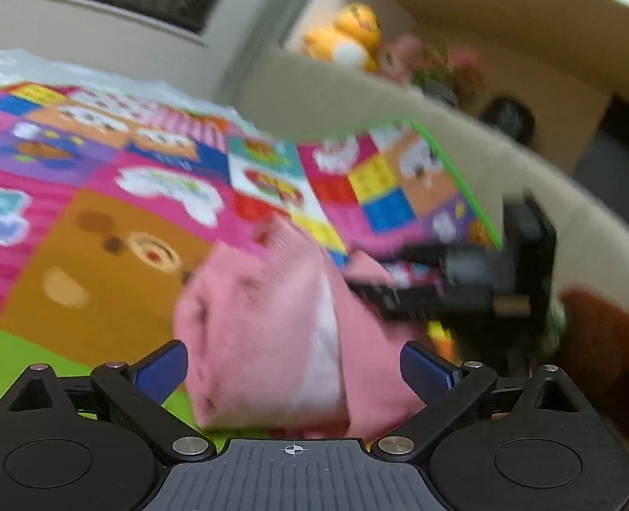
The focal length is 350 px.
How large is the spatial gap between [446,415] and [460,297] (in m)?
0.194

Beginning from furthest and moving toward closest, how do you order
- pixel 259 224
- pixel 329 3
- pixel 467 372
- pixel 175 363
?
pixel 329 3, pixel 259 224, pixel 175 363, pixel 467 372

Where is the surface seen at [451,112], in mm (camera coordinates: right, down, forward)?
(303, -311, 677)

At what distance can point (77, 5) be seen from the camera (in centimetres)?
120.9

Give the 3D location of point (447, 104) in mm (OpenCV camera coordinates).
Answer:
(373, -418, 856)

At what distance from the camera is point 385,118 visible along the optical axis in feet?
2.567

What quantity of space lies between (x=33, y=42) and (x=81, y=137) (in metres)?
1.723

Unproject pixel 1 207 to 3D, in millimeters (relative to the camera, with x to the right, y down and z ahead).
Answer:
(-287, -46, 222)

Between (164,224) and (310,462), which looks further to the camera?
(164,224)

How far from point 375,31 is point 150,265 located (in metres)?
1.360

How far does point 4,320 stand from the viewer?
0.149m

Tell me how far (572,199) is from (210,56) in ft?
6.820

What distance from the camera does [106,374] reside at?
0.265 feet

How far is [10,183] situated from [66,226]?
0.110m

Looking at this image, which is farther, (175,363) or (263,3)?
(263,3)

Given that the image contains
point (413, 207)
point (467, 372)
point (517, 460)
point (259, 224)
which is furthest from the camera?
point (413, 207)

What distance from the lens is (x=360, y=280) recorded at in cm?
28.6

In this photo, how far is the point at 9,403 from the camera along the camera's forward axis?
0.056 metres

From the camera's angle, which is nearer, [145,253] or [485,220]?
[145,253]

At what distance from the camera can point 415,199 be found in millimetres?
676

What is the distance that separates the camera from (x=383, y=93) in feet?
2.626

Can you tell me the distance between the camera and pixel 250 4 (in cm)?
172.0

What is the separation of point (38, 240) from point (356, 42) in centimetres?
136.6
